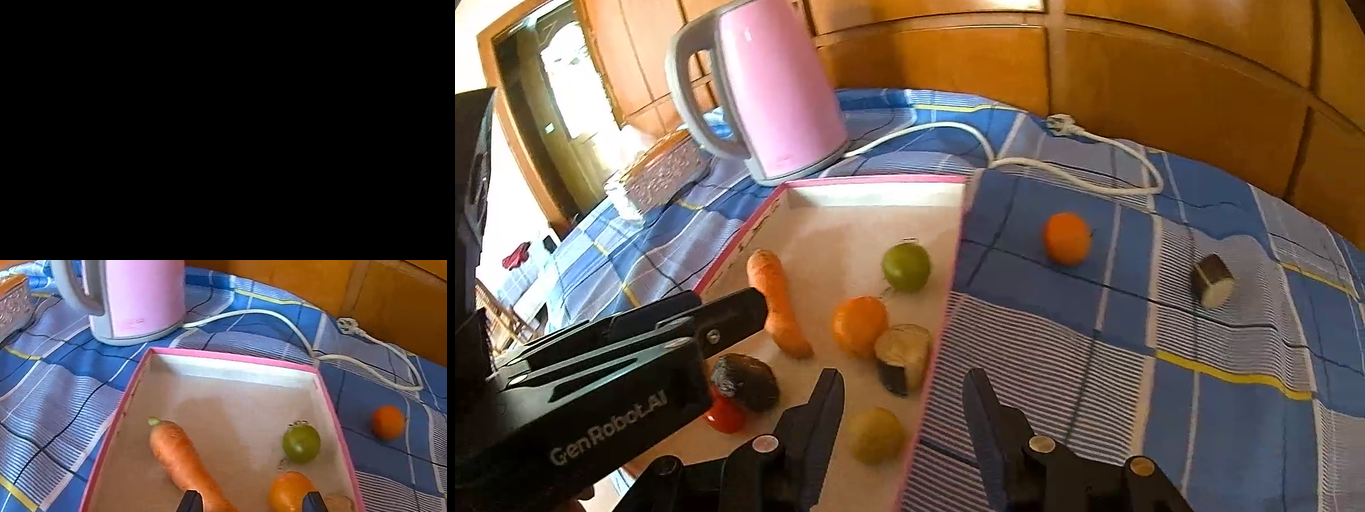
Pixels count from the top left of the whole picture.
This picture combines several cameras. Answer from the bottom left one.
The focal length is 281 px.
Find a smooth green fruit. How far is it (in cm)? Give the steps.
Pixel: (301, 443)
Endpoints: (301, 421), (301, 464)
Size in the image = 464 - 421 = 43 px
Physical size ≈ 3.6 cm
Distance = focal length * physical size / size in the image = 281 * 3.6 / 43 = 23.5 cm
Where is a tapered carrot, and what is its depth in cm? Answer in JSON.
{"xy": [192, 471], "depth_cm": 18.5}
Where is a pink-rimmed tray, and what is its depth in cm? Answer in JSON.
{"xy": [108, 434], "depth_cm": 18.9}
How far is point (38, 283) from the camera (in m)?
0.48
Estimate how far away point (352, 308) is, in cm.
45.1
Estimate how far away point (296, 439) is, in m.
0.22
